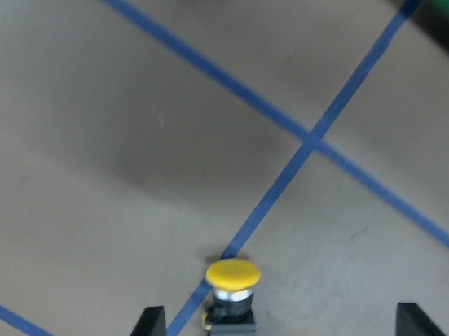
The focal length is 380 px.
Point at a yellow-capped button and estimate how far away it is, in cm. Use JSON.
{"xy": [235, 274], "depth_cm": 27.1}
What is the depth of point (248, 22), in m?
0.252
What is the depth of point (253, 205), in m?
0.272
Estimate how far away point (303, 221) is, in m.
0.281
